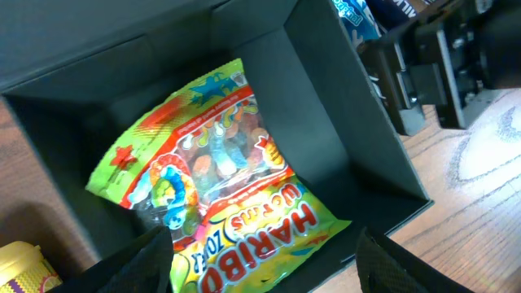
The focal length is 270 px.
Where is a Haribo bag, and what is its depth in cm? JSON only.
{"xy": [194, 169], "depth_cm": 19.8}
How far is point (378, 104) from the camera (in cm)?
17.9
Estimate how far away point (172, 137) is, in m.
0.194
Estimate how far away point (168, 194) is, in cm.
19.4
